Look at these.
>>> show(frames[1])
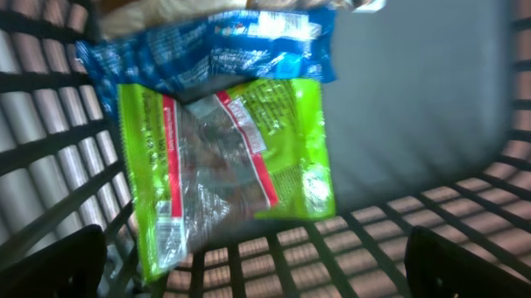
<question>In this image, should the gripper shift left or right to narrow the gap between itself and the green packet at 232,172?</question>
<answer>left</answer>
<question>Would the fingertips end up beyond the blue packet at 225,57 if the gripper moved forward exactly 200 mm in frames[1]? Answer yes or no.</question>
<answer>yes</answer>
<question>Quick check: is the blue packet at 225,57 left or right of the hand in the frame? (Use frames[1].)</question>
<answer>left</answer>
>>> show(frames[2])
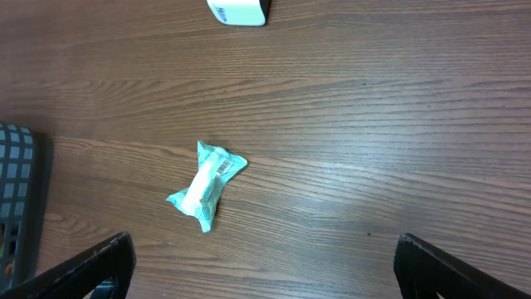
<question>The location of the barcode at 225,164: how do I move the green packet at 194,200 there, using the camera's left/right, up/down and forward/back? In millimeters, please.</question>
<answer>right: 44 mm, up: 50 mm, forward: 12 mm</answer>
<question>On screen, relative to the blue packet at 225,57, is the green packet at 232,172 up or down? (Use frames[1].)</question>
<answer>down</answer>
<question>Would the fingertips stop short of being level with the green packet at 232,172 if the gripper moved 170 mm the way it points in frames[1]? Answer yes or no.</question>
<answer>no</answer>
